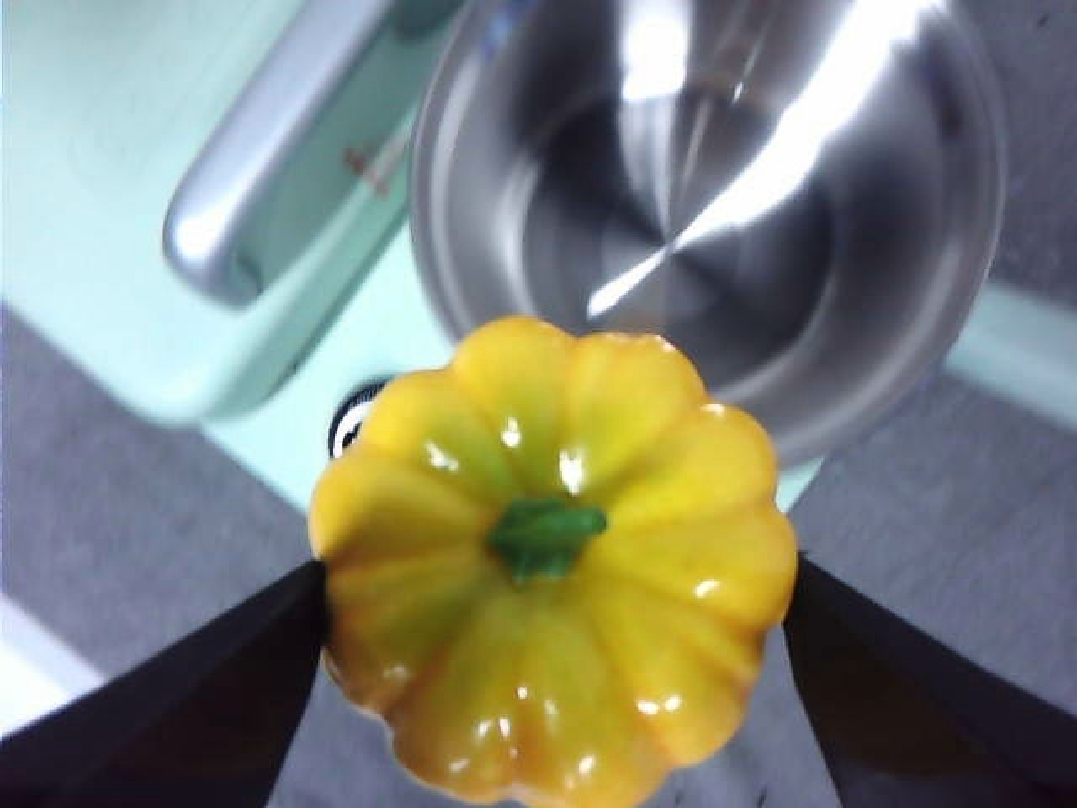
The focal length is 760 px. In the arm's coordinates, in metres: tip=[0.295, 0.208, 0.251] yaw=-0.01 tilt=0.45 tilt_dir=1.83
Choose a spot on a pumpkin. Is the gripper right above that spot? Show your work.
Pumpkin: at (551, 549)
Spot straight below the gripper: (558, 583)
Error right in the picture ~ 0.001 m
Error up in the picture ~ 0.008 m
Picture right, in the arm's axes = (cos(yaw), sin(yaw)) = (cos(-0.01), sin(-0.01)) = (1.000, -0.010)
Picture up, in the arm's axes = (-sin(yaw), cos(yaw)) = (0.010, 1.000)
Move = error right * picture right + error up * picture up = 0.001 * (1.000, -0.010) + 0.008 * (0.010, 1.000) = (0.001, 0.008) m
Target = tip + move = (0.295, 0.208) + (0.001, 0.008) = (0.296, 0.216) m
Distance to move = sqrt(0.001**2 + 0.008**2) = 0.008 m
Lined up (within 0.02 m)? 0.008 < 0.02, so yes
